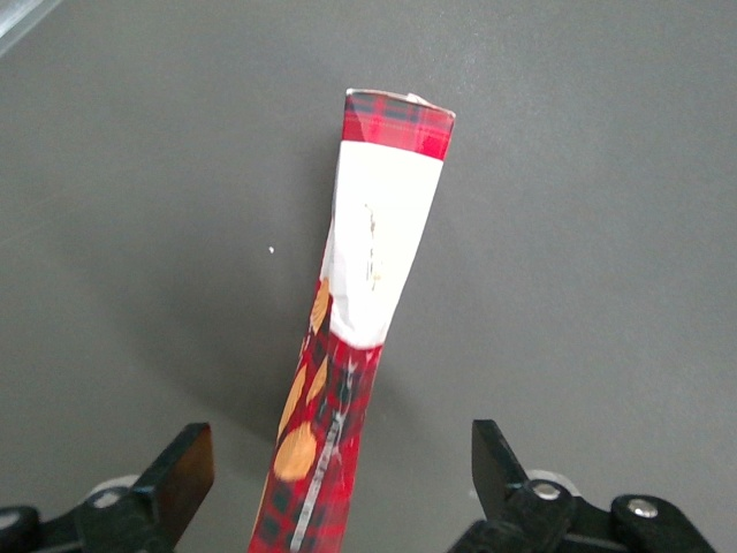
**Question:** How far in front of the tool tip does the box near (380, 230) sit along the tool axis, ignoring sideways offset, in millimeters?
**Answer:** Something like 16mm.

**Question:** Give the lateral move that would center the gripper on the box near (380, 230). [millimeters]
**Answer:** Looks like 16mm to the right.

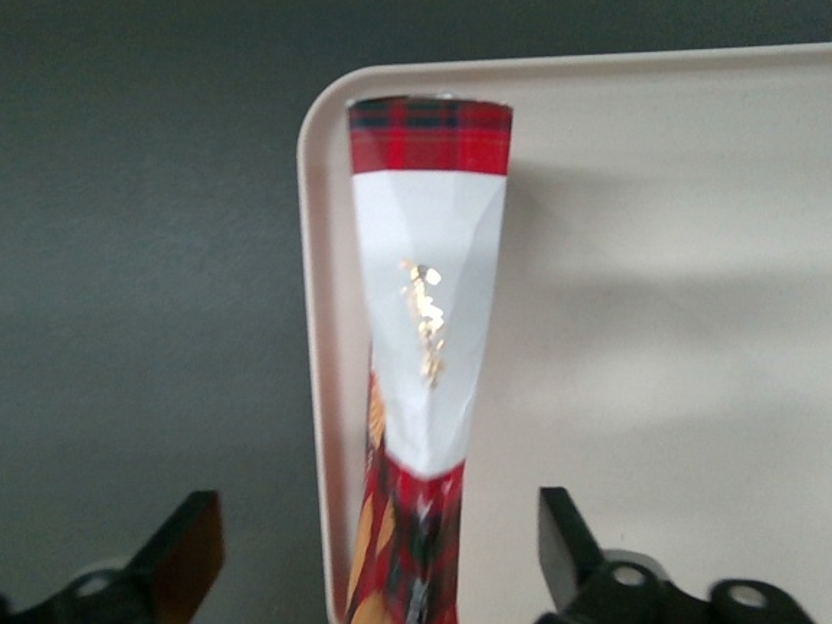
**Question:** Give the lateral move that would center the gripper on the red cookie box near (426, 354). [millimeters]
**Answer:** Looks like 14mm to the right.

